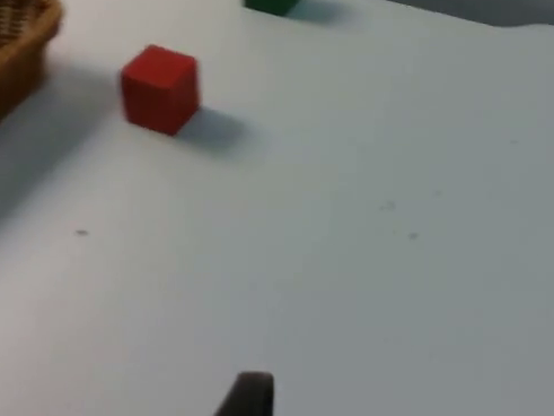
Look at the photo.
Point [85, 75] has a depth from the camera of 67 cm.
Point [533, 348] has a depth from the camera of 45 cm.
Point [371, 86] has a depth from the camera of 66 cm.
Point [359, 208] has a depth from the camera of 54 cm.
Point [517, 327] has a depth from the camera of 46 cm.
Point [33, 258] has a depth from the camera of 51 cm.
